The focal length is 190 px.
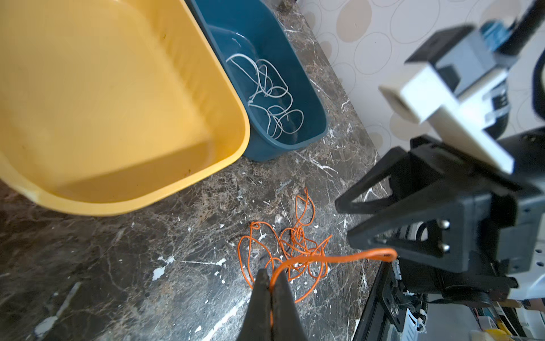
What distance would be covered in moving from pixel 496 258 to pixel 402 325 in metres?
0.294

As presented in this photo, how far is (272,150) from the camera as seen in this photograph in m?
0.226

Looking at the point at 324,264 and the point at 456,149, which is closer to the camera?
the point at 456,149

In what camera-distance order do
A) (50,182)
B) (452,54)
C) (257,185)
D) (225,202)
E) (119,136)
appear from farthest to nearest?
(257,185) > (225,202) > (119,136) > (50,182) > (452,54)

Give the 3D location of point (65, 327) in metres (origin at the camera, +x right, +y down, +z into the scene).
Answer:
(-0.133, 0.095, 0.124)

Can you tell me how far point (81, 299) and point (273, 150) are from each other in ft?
0.637

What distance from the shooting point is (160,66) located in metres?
0.225

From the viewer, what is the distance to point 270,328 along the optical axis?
6.3 centimetres

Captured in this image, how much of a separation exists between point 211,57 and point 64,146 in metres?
0.144

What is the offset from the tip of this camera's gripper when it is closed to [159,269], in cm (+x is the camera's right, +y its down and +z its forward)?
(-9.4, 2.8, 7.0)

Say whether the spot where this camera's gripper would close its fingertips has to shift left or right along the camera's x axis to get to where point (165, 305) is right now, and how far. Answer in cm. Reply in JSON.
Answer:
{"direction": "left", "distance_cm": 8.6}

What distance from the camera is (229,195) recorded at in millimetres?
228

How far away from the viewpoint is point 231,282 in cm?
19.5

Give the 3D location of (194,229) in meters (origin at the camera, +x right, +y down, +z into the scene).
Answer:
(-0.076, 0.055, 0.191)

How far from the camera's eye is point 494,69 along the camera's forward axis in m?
0.106

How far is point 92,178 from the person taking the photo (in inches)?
6.08

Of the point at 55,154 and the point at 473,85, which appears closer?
the point at 473,85

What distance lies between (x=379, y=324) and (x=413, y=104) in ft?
1.121

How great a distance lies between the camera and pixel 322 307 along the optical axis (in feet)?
0.832

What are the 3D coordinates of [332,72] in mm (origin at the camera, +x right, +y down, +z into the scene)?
(187, -276, 573)

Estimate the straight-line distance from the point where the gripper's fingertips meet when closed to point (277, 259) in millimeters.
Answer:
152

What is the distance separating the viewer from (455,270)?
140 millimetres

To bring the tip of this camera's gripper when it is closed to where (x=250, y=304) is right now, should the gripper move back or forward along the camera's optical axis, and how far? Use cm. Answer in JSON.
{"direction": "back", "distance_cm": 2.4}

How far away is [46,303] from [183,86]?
8.21 inches

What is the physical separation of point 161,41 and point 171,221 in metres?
0.200

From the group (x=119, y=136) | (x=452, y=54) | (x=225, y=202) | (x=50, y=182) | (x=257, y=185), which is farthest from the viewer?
(x=257, y=185)
